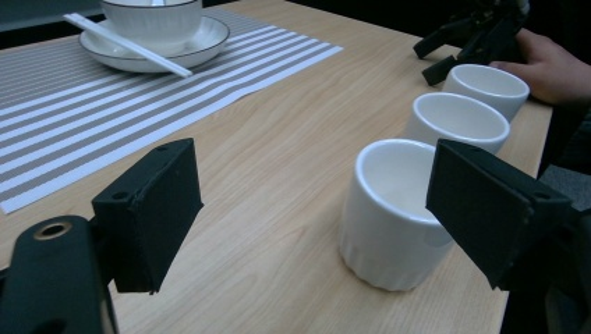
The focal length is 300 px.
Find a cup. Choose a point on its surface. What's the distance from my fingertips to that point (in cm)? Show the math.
Where the fingertips would meet: at (309, 154), depth ≈ 10.8 cm
Cup: at (396, 242), depth ≈ 14.8 cm
Ahead = object depth - fingertip depth = 14.8 - 10.8 = 4.0 cm
Right of the fingertips ≈ 4.5 cm
Down from the fingertips ≈ 4.2 cm
Distance = √(ahead² + right² + down²) = √(4.0² + 4.5² + 4.2²) = 7.3 cm
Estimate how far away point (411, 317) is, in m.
0.17
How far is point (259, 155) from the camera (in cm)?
26.6
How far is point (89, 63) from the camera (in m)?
0.38
